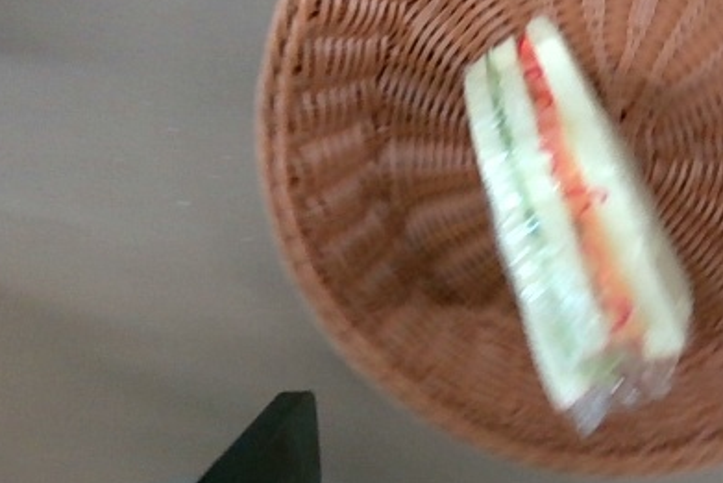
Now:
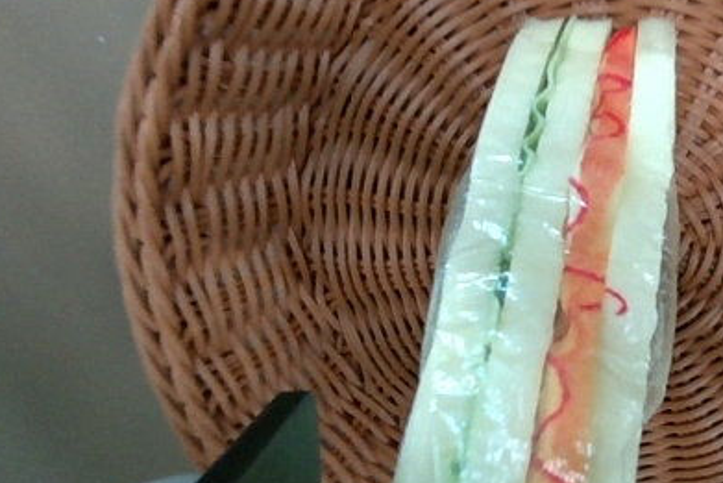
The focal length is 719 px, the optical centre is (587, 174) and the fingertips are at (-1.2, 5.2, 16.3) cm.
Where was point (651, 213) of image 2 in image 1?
[593, 134]
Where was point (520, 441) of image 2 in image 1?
[586, 294]
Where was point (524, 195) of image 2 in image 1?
[520, 169]
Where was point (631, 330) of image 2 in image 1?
[614, 205]
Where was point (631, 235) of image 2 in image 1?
[588, 152]
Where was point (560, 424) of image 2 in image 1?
[602, 274]
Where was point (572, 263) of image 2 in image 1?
[564, 190]
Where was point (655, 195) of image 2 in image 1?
[590, 124]
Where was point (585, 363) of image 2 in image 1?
[597, 237]
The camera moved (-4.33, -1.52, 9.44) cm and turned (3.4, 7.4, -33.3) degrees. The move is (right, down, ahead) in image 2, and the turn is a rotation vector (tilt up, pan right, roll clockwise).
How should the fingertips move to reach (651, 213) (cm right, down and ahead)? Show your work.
In image 1: (593, 134)
Lens distortion: small
With the camera's turn undone = (593, 134) rotated by (-3.4, -7.4, 33.3) degrees = (514, 158)
Shift in x = 514 - 651 = -137 px
Pixels from centre = 514 - 587 = -73 px
Depth = (focal length * move right - pixels from centre * move ahead) / shift = (719 * (-4.33) - (-73) * 9.44) / (-137) = (-3113.27 - (-689.12)) / (-137) = -2424.15 / (-137) = 17.7 cm
Right of the camera = (x - centre x) * depth / focal length = (651 - 587) * 17.7 / 719 = 1.6 cm
Down from the camera = (y - centre y) * depth / focal length = (213 - 174) * 17.7 / 719 = 1.0 cm
From the fingertips = (right, down, depth) - fingertips = (1.6, 1.0, 17.7) - (-1.2, 5.2, 16.3) = (2.8, -4.2, 1.4) cm
Between the fingers? no
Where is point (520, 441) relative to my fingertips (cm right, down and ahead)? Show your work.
In image 1: (586, 294)
Lens distortion: small
With the camera's turn undone = (586, 294) rotated by (-3.4, -7.4, 33.3) degrees = (417, 291)
Shift in y = 291 - 441 = -150 px
Pixels from centre = 291 - 174 = 117 px
Depth = (focal length * move down - pixels from centre * move ahead) / shift = (719 * (-1.52) - 117 * 9.44) / (-150) = (-1092.88 - 1104.48) / (-150) = -2197.36 / (-150) = 14.6 cm
Right of the camera = (x - centre x) * depth / focal length = (520 - 587) * 14.6 / 719 = -1.4 cm
Down from the camera = (y - centre y) * depth / focal length = (441 - 174) * 14.6 / 719 = 5.4 cm
From the fingertips = (right, down, depth) - fingertips = (-1.4, 5.4, 14.6) - (-1.2, 5.2, 16.3) = (-0.2, 0.2, -1.7) cm
Between the fingers? yes
